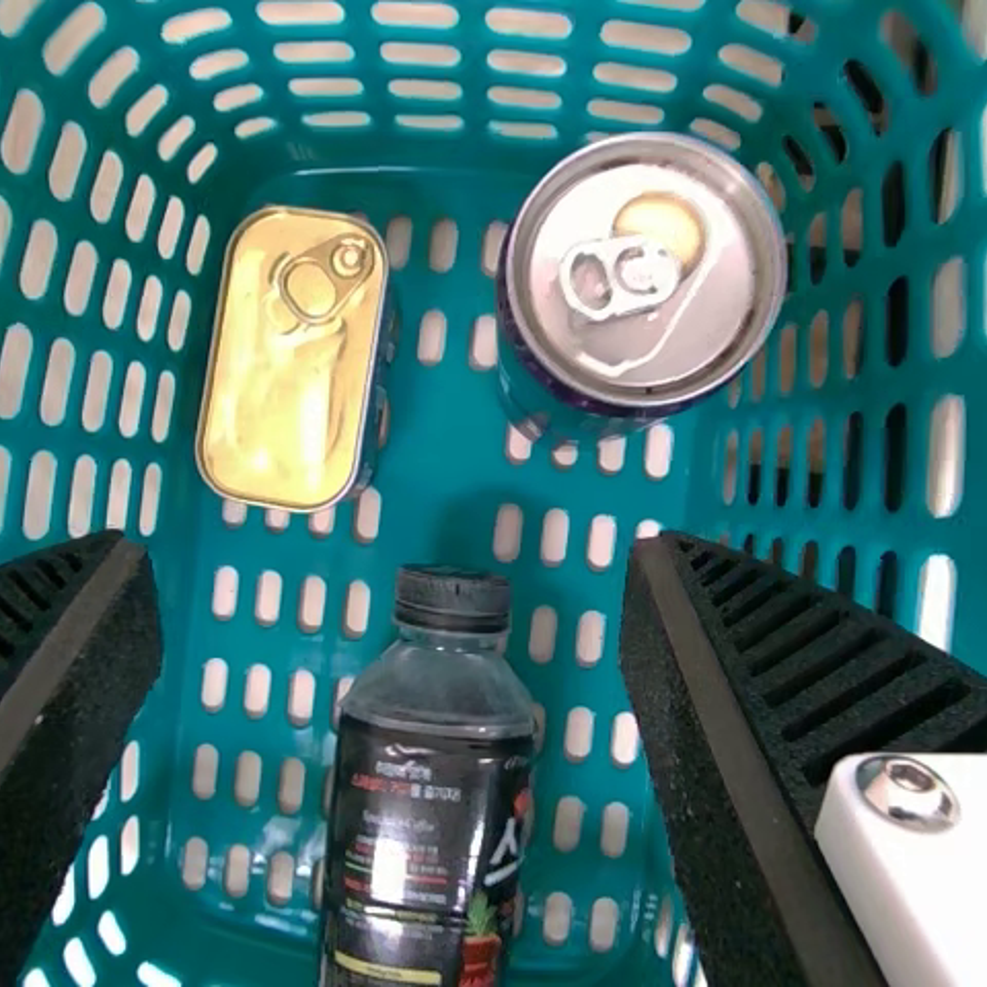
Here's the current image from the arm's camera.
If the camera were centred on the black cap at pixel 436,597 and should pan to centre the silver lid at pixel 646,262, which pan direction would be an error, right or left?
Left.
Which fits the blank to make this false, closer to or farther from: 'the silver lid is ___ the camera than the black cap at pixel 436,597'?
Farther from.
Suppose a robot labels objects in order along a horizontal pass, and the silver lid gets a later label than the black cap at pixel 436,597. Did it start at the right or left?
Left.
